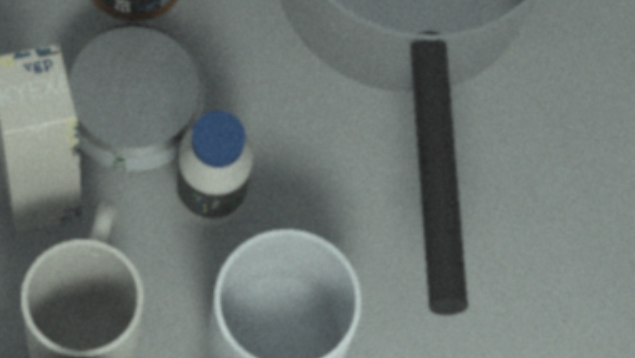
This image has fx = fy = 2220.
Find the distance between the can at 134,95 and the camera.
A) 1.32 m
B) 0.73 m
A) 1.32 m
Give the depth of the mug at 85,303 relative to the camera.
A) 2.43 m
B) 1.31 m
B) 1.31 m
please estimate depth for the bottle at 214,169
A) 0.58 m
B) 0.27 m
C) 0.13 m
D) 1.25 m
D) 1.25 m
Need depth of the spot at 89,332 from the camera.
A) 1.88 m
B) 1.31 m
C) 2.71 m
B) 1.31 m
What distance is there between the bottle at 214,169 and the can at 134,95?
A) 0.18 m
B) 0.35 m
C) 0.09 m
C) 0.09 m
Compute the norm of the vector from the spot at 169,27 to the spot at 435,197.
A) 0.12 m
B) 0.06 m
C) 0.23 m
C) 0.23 m
